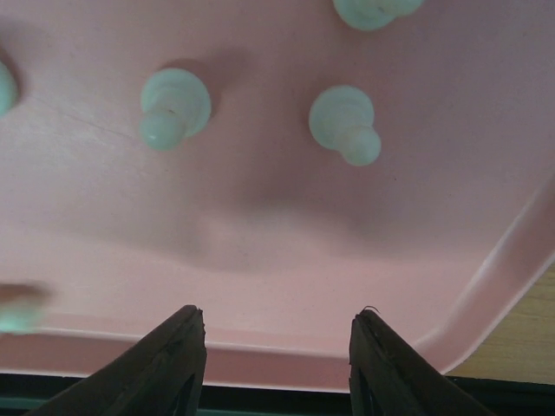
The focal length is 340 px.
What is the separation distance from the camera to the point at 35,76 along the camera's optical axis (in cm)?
7.6

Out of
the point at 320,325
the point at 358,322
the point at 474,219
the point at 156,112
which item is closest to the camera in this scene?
the point at 156,112

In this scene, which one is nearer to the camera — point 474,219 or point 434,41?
point 434,41

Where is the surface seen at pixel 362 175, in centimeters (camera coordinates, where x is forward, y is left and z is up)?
(9.5, -2.4, 0.9)

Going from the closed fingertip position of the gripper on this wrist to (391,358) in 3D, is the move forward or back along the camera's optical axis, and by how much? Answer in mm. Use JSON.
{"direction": "back", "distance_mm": 31}

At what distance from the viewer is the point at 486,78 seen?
82mm

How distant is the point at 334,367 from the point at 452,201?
0.273 feet

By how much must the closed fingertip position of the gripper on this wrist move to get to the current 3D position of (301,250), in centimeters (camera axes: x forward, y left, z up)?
(1.3, -0.6, 2.0)

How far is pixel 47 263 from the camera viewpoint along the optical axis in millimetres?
105

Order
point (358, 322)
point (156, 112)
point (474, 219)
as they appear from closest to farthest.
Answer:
point (156, 112) < point (358, 322) < point (474, 219)

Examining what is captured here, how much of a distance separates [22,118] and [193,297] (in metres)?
0.072

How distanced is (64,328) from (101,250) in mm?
43

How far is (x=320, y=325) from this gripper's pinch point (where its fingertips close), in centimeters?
3.9

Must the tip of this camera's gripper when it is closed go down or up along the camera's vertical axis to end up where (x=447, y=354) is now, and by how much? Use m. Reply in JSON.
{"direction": "down", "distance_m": 0.024}

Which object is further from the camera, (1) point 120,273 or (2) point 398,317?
(2) point 398,317

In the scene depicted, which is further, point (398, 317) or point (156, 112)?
point (398, 317)

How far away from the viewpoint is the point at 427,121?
8.8cm

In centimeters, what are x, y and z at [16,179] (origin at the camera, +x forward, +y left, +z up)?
(8.9, 7.0, 0.7)

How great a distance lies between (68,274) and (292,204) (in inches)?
2.98

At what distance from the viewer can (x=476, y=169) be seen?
3.79 inches

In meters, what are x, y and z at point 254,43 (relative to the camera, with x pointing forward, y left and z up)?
(0.075, 0.005, 0.036)

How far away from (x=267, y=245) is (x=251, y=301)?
26mm

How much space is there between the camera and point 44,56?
0.074 m

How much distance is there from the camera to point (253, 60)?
0.253 feet

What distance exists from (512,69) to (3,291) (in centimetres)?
16.2

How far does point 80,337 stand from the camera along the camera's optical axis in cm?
12.4

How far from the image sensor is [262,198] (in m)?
0.097
